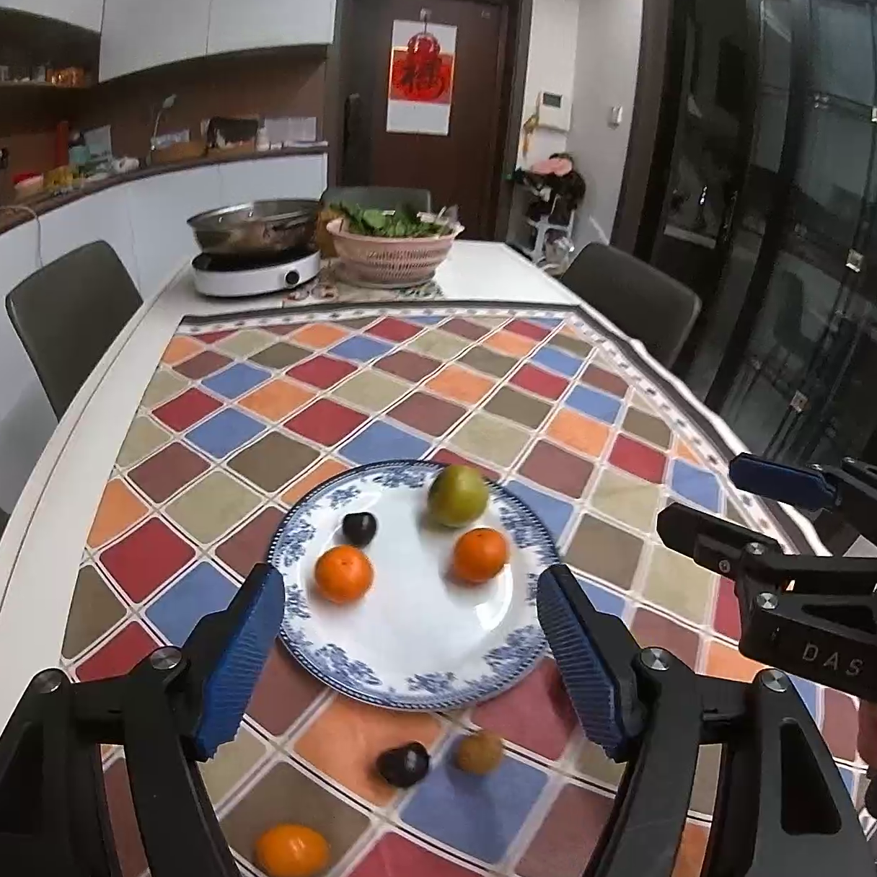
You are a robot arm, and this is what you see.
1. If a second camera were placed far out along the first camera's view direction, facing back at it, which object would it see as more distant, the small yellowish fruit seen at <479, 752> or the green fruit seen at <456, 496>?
the small yellowish fruit
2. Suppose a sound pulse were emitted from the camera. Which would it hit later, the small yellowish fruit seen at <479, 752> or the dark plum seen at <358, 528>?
the dark plum
